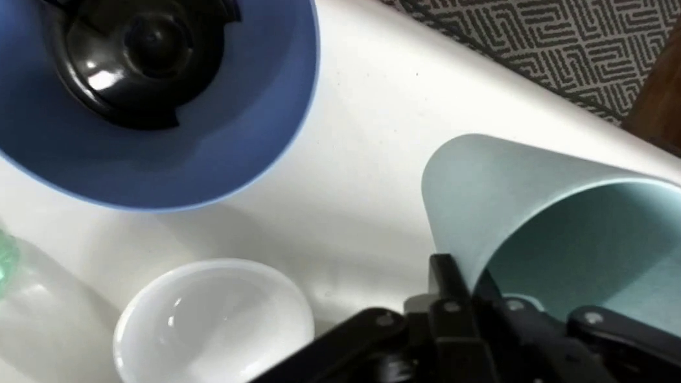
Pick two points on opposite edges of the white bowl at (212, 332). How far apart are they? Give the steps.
True size ≈ 13.3 cm
Edge pixels: (122, 380), (286, 276)
Apparent size = √((286 − 122)² + (380 − 276)²) = 194 px
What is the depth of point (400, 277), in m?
0.42
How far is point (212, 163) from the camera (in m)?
0.29
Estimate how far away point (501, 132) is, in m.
0.39
